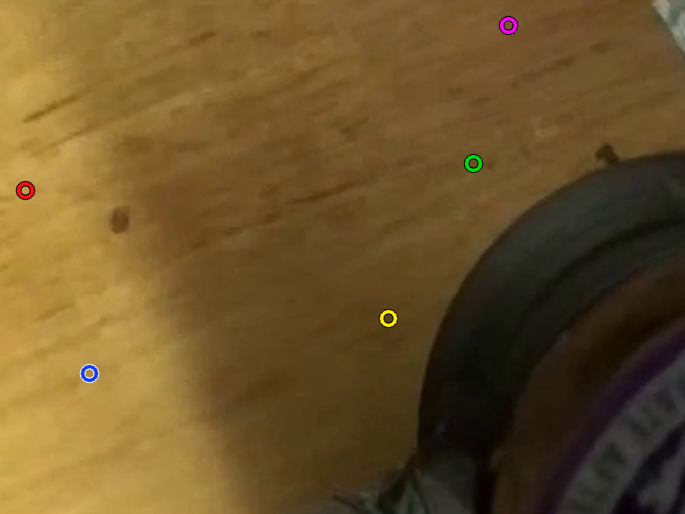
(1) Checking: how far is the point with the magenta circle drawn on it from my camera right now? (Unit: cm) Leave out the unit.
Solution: 24.1
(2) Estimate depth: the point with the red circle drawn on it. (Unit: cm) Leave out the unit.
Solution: 25.5
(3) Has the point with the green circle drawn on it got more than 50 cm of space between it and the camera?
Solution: No.
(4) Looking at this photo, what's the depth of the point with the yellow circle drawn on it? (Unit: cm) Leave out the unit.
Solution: 24.5
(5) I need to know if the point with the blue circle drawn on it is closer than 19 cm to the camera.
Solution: No.
